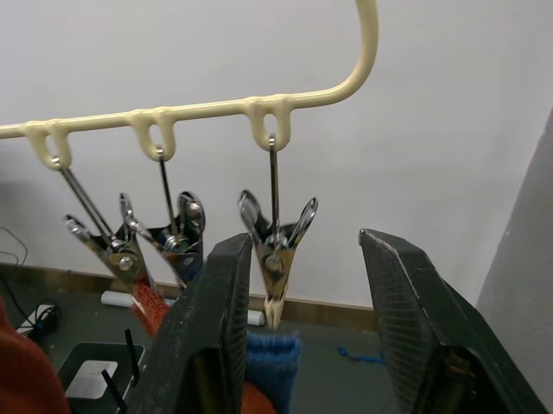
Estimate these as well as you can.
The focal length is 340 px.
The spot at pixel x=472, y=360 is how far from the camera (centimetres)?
6 cm.
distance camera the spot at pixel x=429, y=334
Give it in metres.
Roughly 0.06 m.
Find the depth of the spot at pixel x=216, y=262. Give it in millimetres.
That's 79 mm.
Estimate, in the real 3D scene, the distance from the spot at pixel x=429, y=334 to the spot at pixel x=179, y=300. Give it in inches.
About 2 in apart.
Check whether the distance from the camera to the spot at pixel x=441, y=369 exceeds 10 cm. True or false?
False
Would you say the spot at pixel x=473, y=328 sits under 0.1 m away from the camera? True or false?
True
